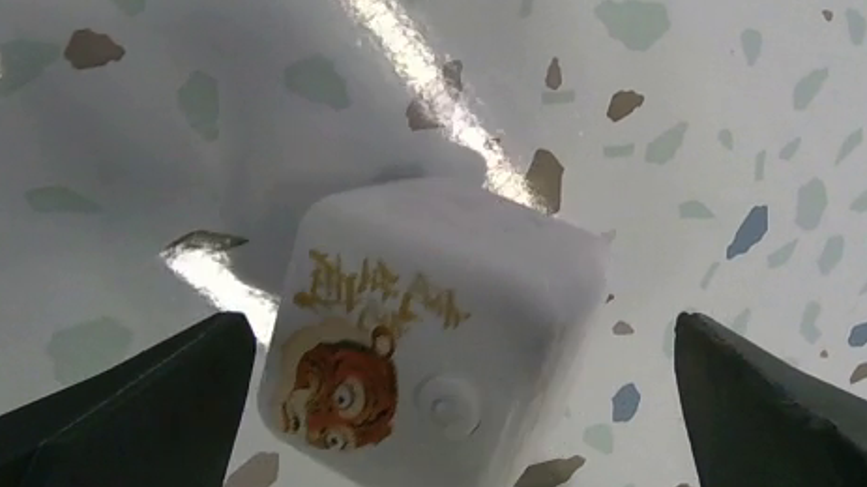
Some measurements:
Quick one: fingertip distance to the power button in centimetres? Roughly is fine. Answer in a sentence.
It's 2cm.
